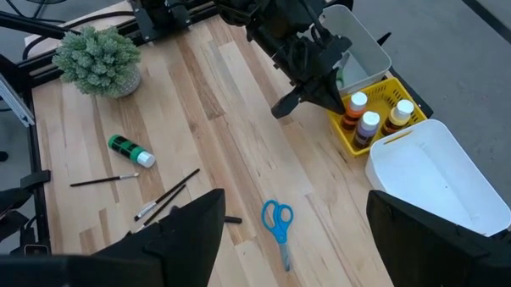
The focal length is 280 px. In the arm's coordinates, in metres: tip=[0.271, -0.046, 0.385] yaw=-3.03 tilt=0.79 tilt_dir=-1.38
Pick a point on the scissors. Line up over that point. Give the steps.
Scissors: at (280, 229)
Going straight down, the gripper lands at: (295, 260)
Error right in the picture ≈ -0.026 m
Error up in the picture ≈ 0.052 m
Picture right, in the arm's axes = (cos(yaw), sin(yaw)) = (cos(-3.03), sin(-3.03)) = (-0.994, -0.111)
Picture up, in the arm's axes = (-sin(yaw), cos(yaw)) = (0.111, -0.994)
Move = error right × picture right + error up × picture up = -0.026 × (-0.994, -0.111) + 0.052 × (0.111, -0.994) = (0.032, -0.049) m
New position = tip + move = (0.271, -0.046) + (0.032, -0.049) = (0.303, -0.095) m
Distance to move = √(0.032² + (-0.049)²) = 0.059 m
Lined up already (within 0.02 m)? 0.059 ≥ 0.02, so no
